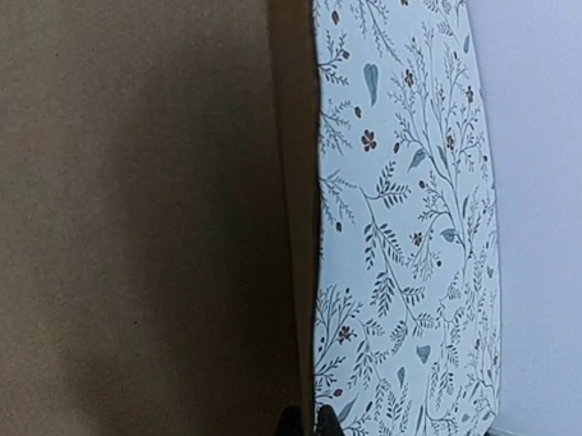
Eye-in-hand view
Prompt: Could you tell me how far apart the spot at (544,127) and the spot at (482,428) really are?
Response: 441mm.

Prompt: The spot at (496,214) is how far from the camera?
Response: 499mm.

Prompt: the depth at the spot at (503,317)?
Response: 544mm.

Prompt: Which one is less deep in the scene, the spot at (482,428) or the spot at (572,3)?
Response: The spot at (572,3).

